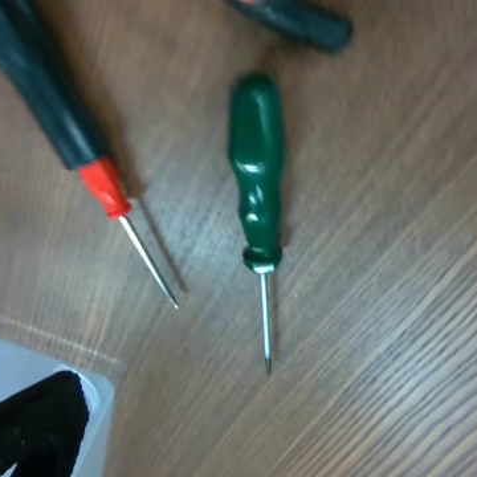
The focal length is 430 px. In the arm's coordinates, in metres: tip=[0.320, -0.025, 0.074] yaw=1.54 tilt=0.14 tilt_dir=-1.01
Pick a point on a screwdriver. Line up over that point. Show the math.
Screwdriver: at (7, 24)
Spot straight below the gripper: (319, 219)
Offset right in the picture: about -0.098 m
Offset up in the picture: about 0.070 m
Picture right, in the arm's axes = (cos(yaw), sin(yaw)) = (cos(1.54), sin(1.54)) = (0.031, 1.000)
Picture up, in the arm's axes = (-sin(yaw), cos(yaw)) = (-1.000, 0.031)
Move = offset right * picture right + offset up * picture up = -0.098 * (0.031, 1.000) + 0.070 * (-1.000, 0.031) = (-0.073, -0.096) m
New position = tip + move = (0.320, -0.025) + (-0.073, -0.096) = (0.247, -0.121) m
Distance to move = sqrt((-0.073)^2 + (-0.096)^2) = 0.121 m
Lined up before moving (within 0.02 m)? 0.121 >= 0.02, so no
